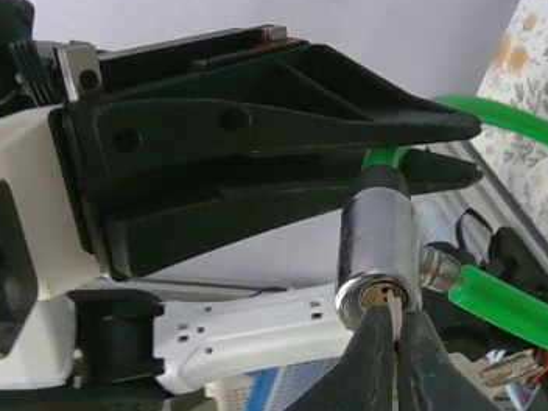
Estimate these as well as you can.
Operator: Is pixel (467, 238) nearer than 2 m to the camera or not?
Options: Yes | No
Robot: Yes
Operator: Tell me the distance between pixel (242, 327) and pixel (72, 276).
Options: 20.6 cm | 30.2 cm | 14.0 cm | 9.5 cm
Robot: 30.2 cm
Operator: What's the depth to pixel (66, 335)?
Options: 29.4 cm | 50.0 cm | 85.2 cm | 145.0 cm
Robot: 50.0 cm
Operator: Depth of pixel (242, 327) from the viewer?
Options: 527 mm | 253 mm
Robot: 527 mm
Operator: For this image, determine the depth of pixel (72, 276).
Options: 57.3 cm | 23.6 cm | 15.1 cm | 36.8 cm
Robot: 23.6 cm
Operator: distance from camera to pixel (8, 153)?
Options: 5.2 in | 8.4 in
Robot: 8.4 in
